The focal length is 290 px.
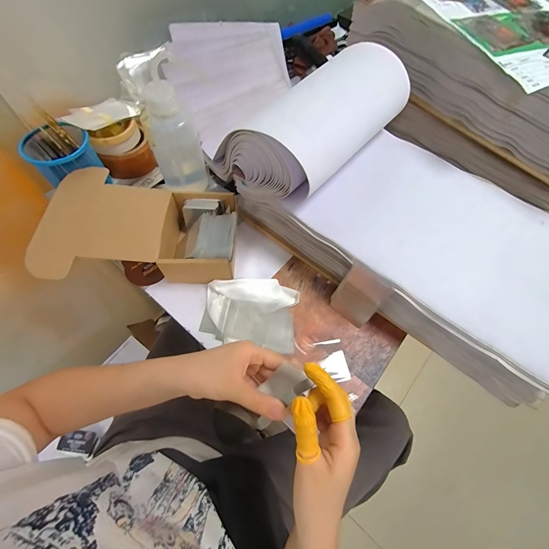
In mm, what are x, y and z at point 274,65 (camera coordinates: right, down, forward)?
(0, -430, 587)

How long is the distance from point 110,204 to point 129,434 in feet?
1.287

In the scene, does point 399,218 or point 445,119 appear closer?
point 399,218

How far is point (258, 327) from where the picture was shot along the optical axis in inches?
15.22

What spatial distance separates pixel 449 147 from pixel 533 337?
342mm

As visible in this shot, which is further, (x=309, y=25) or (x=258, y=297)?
(x=309, y=25)

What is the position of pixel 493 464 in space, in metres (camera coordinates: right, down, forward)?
(0.767, 0.663, 0.997)

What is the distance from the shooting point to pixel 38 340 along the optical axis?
3.002ft

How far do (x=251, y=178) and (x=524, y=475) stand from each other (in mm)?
1411

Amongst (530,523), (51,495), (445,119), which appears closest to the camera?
(51,495)

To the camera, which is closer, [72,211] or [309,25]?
[72,211]

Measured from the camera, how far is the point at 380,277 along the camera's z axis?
35.2cm

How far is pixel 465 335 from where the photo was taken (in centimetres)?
32.7

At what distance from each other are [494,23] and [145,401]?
2.271 ft

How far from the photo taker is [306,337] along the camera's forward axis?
1.281ft

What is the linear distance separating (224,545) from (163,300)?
0.981ft

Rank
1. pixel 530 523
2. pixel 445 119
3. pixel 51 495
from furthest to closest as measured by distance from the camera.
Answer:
1. pixel 530 523
2. pixel 445 119
3. pixel 51 495

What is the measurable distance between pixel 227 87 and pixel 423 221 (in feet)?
1.438

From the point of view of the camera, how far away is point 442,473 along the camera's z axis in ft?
3.468

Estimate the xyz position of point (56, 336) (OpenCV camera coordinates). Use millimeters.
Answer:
(-713, 203, 932)

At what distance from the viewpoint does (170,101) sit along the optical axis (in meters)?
0.370

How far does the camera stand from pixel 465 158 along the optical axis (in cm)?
49.3

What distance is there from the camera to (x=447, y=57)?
41.9 cm
